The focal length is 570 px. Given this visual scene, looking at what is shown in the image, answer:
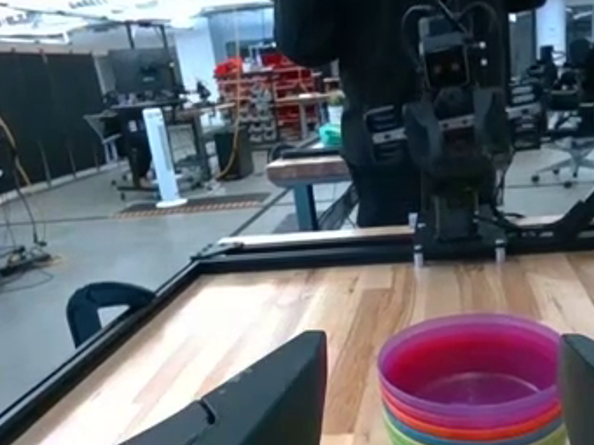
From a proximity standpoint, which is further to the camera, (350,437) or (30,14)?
(30,14)

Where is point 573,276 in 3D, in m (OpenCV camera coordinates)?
(0.323, 0.062, 0.614)

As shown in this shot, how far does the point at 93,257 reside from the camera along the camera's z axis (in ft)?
14.198

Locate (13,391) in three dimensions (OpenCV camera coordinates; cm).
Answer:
(-116.0, 71.3, 254.7)

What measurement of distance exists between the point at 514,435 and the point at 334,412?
18.3 cm

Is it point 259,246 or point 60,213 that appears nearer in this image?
point 259,246

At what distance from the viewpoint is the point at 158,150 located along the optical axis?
5389 millimetres

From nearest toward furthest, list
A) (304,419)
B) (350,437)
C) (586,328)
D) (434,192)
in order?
(304,419) < (350,437) < (586,328) < (434,192)

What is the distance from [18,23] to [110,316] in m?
5.224

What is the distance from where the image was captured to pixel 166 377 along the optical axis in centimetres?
54.6

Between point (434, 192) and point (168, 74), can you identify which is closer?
point (434, 192)

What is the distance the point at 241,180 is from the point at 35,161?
1739 mm

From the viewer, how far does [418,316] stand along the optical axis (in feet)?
1.907

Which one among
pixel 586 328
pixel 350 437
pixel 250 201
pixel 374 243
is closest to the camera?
pixel 350 437

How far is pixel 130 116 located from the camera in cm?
549.5

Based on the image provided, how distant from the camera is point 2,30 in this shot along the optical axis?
16.899 feet

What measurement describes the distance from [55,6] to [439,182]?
5.350m

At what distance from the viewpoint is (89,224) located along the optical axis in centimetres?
538.5

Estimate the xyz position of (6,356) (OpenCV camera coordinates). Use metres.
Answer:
(-1.350, 0.646, 2.914)

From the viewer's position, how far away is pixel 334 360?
52.3 cm

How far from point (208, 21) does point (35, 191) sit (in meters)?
2.137

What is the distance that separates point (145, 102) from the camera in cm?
546.5

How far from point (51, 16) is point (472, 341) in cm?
568.6
